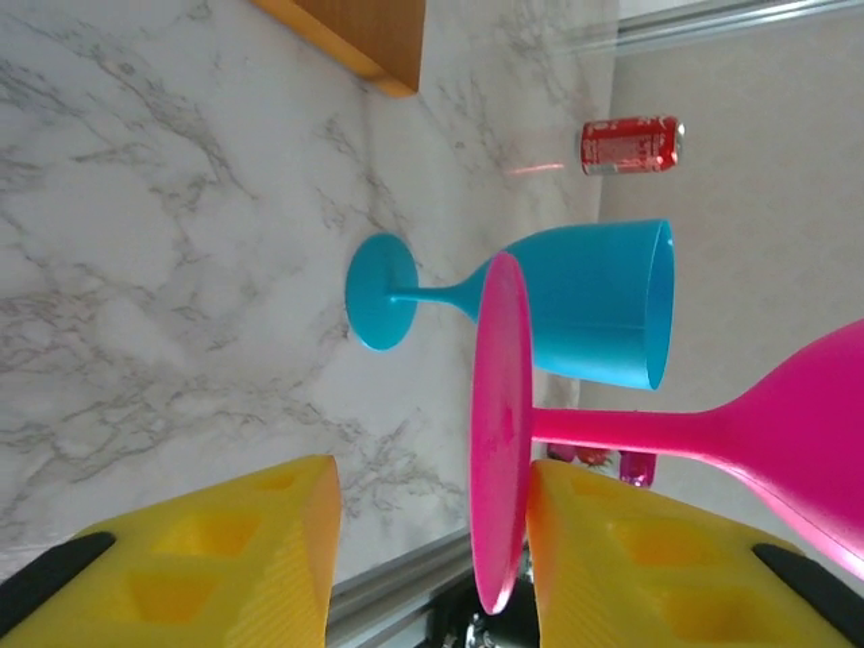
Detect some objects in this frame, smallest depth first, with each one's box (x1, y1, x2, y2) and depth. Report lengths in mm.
- brown wooden block: [252, 0, 425, 97]; 286 mm
- red soda can: [579, 116, 684, 176]; 597 mm

